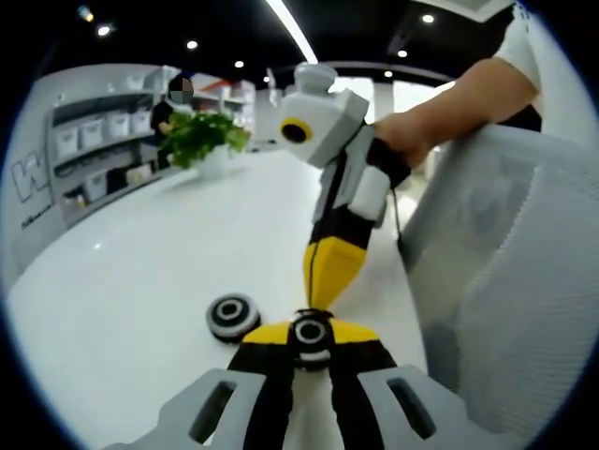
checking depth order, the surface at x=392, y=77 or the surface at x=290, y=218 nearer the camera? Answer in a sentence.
Of the two, the surface at x=392, y=77 and the surface at x=290, y=218, the one nearest the camera is the surface at x=290, y=218.
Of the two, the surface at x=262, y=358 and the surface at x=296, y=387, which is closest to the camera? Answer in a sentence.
Of the surface at x=262, y=358 and the surface at x=296, y=387, nearest the camera position is the surface at x=262, y=358.
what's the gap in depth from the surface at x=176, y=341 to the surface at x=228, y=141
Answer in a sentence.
The depth offset of the surface at x=228, y=141 relative to the surface at x=176, y=341 is 551 mm.
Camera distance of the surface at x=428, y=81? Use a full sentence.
The distance from the camera to the surface at x=428, y=81 comes out to 3273 mm.
